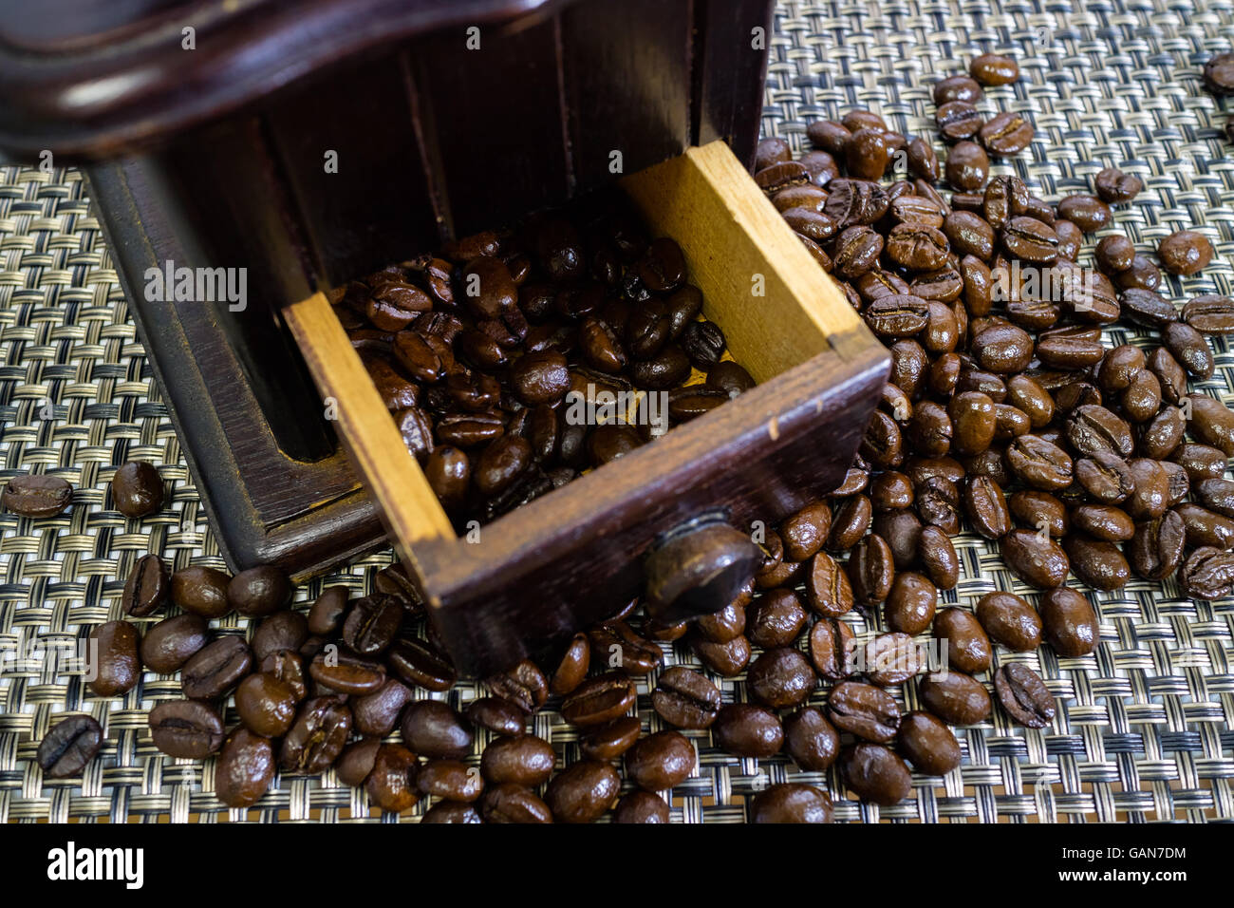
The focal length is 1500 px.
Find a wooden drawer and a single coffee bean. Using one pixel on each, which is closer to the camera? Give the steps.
Wooden drawer: at (659, 479), depth ≈ 21.7 cm
Single coffee bean: at (791, 804), depth ≈ 24.3 cm
Comparison: 21.7 < 24.3
Closer: wooden drawer
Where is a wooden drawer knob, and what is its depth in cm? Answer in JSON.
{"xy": [698, 570], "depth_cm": 22.5}
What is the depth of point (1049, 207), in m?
0.309
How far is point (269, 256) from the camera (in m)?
0.221
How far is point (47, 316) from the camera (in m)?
0.300
